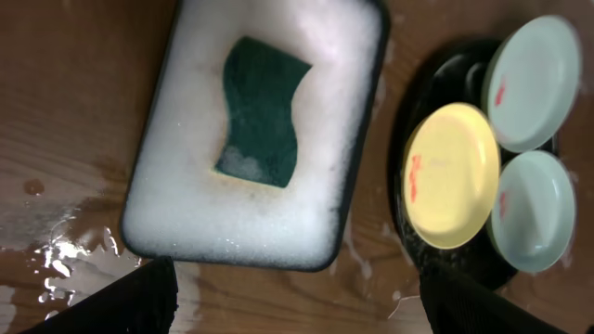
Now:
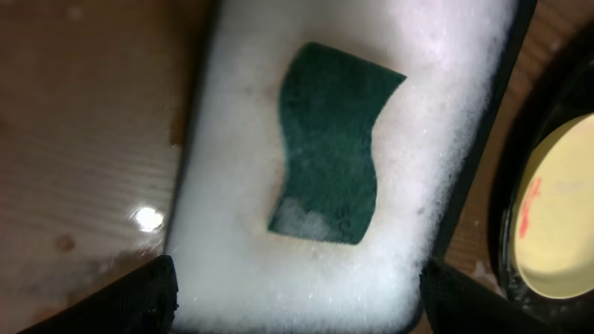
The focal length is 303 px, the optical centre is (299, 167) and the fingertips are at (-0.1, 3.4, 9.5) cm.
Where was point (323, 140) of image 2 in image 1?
[255, 104]
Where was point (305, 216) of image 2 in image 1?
[244, 160]
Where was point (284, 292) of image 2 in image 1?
[228, 222]
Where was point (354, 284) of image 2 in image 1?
[284, 220]
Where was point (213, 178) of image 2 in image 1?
[172, 128]
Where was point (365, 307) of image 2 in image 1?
[294, 241]
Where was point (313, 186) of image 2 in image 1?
[249, 138]
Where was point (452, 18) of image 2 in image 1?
[341, 33]
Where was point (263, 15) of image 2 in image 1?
[212, 15]
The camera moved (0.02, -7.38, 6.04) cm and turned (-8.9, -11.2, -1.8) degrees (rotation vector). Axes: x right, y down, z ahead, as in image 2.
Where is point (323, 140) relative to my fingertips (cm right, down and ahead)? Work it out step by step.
In image 1: (255, 104)
Lens distortion: small
With the camera's turn undone = (255, 104) rotated by (8.9, 11.2, 1.8) degrees = (317, 53)
Parallax in y = 53 - 140 = -87 px
Pixels from centre = 53 - 167 = -114 px
Depth = (focal length * move down - pixels from centre * move ahead) / parallax = (303 * (-7.38) - (-114) * 6.04) / (-87) = (-2236.14 - (-688.56)) / (-87) = -1547.58 / (-87) = 17.8 cm
Right of the camera = (x - centre x) * depth / focal length = (323 - 299) * 17.8 / 303 = 1.4 cm
Down from the camera = (y - centre y) * depth / focal length = (140 - 167) * 17.8 / 303 = -1.6 cm
Offset = (right, down, depth) - fingertips = (1.4, -1.6, 17.8) - (-0.1, 3.4, 9.5) = (1.5, -5.0, 8.3) cm
Between the fingers? no
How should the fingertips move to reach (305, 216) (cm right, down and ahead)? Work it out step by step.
In image 1: (244, 160)
Lens distortion: small
With the camera's turn undone = (244, 160) rotated by (8.9, 11.2, 1.8) degrees = (305, 112)
Parallax in y = 112 - 216 = -104 px
Pixels from centre = 112 - 167 = -55 px
Depth = (focal length * move down - pixels from centre * move ahead) / parallax = (303 * (-7.38) - (-55) * 6.04) / (-104) = (-2236.14 - (-332.2)) / (-104) = -1903.94 / (-104) = 18.3 cm
Right of the camera = (x - centre x) * depth / focal length = (305 - 299) * 18.3 / 303 = 0.4 cm
Down from the camera = (y - centre y) * depth / focal length = (216 - 167) * 18.3 / 303 = 3.0 cm
Offset = (right, down, depth) - fingertips = (0.4, 3.0, 18.3) - (-0.1, 3.4, 9.5) = (0.5, -0.4, 8.8) cm
Between the fingers? no
